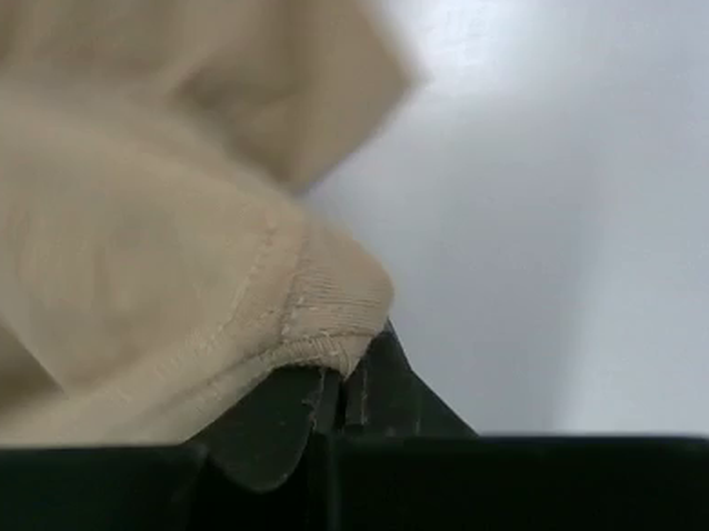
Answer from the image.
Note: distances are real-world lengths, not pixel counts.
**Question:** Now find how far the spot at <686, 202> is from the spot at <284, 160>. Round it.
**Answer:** approx. 13 cm

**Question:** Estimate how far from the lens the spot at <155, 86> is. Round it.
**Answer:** approx. 23 cm

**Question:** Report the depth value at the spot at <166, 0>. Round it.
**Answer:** approx. 23 cm

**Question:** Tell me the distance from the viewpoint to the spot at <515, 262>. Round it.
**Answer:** approx. 23 cm

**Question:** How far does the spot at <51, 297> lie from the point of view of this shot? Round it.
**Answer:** approx. 20 cm

